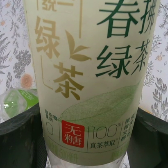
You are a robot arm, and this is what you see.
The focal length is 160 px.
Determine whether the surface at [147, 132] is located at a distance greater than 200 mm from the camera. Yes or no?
no
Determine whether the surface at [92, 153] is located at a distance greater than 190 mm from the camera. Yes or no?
no
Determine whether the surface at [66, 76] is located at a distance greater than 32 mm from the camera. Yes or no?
yes
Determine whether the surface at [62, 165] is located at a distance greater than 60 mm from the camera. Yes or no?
yes
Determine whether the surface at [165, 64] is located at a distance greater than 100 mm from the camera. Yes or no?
yes
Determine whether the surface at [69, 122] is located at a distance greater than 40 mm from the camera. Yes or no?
yes
